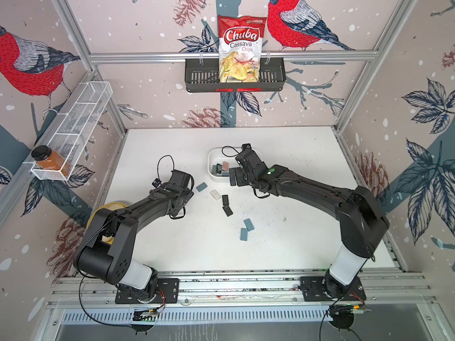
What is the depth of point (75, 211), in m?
0.884
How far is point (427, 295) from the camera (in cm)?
74.1
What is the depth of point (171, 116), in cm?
122.7
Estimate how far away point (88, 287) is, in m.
0.779
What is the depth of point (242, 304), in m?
0.727
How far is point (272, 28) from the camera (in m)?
0.900
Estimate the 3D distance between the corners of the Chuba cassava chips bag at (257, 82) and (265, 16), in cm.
24.2
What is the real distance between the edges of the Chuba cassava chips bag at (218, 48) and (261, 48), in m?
0.164
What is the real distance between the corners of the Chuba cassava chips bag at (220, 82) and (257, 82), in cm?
14.7
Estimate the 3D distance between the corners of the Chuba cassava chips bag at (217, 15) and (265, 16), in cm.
18.5
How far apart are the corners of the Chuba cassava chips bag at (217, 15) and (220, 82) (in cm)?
24.5
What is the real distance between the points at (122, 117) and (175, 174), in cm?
65.6
